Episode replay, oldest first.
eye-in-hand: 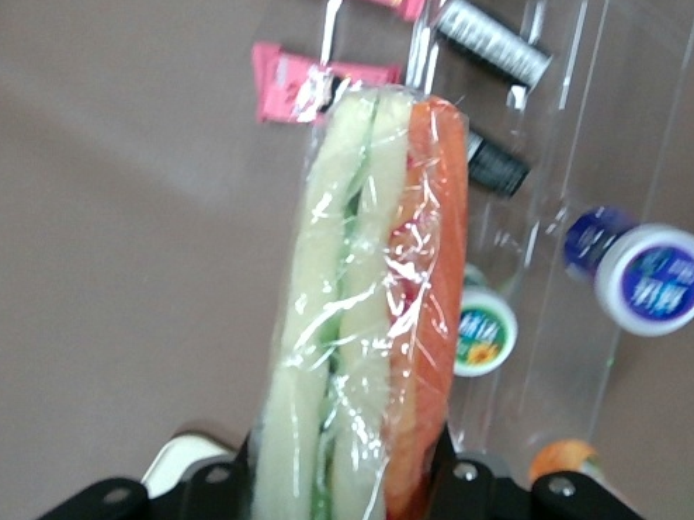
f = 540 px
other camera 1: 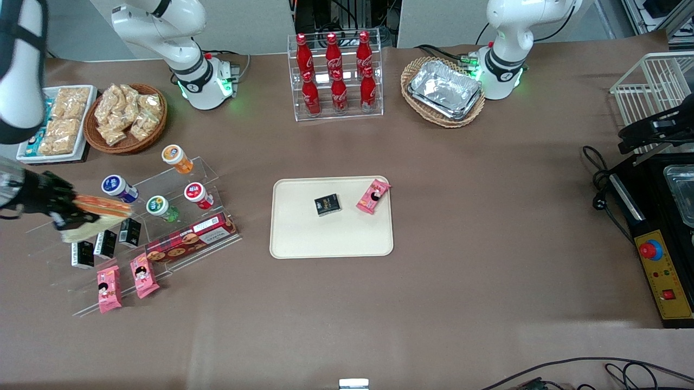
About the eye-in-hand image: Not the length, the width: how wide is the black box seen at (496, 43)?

roughly 2.4 cm

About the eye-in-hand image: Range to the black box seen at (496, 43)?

roughly 33.5 cm

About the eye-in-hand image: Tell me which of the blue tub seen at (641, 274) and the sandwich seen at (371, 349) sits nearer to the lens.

the sandwich

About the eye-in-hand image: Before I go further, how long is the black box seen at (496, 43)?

roughly 7.3 cm

